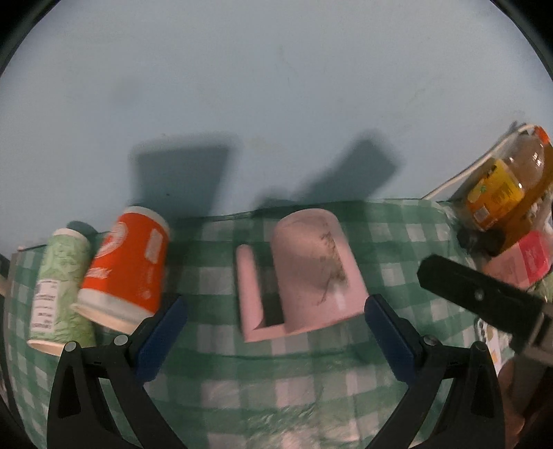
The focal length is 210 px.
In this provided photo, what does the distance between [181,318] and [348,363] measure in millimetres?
168

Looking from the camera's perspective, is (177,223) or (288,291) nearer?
(288,291)

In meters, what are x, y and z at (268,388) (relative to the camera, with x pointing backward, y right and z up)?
(-0.155, -0.006, -0.142)

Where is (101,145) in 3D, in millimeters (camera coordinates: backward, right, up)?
(-115, -136, 69)

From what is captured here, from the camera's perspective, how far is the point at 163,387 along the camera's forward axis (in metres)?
0.139

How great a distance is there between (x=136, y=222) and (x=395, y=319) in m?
0.197

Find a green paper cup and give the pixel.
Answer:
(58, 289)

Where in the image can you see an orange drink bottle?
[501,186]

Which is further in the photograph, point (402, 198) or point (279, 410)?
point (402, 198)

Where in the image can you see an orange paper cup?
(126, 273)

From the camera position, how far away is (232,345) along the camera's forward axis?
17.2 cm

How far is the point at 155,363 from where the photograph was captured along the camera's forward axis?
64mm

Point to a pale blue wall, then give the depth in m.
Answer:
(277, 86), 0.118 m

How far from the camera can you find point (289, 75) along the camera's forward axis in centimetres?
11.2

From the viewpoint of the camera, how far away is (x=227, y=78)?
0.106 metres

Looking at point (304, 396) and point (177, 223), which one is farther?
point (177, 223)

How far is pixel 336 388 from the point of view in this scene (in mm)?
159

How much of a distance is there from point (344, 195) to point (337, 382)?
0.215 metres

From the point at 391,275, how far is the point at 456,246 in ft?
0.561

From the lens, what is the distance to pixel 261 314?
0.176 m

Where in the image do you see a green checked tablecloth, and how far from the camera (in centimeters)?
[277,380], 16.0 centimeters

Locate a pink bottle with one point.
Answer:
(525, 259)

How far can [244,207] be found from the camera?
0.235 m
